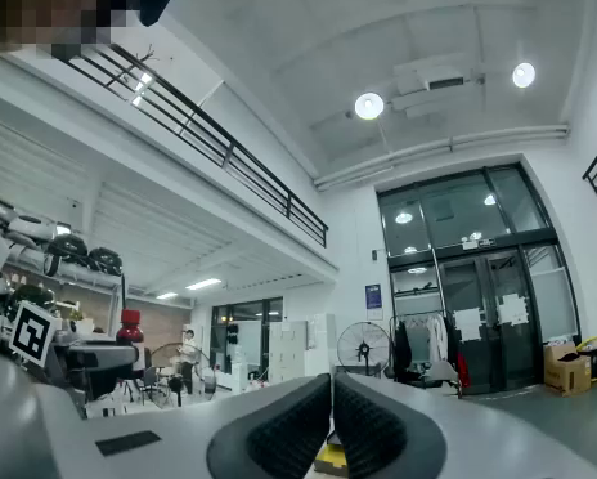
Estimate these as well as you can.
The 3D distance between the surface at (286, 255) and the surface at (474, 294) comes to 3.58 meters.
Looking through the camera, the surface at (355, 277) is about 3.87 meters away.
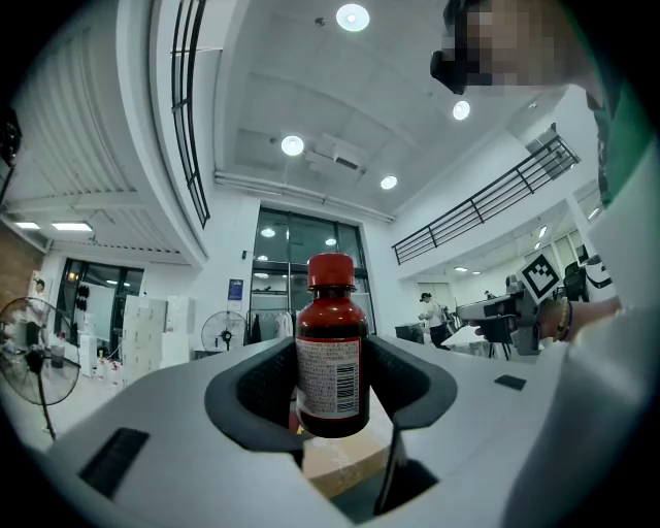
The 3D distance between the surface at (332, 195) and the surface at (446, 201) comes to 4.26 meters.
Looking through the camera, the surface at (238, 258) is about 3.43 meters away.
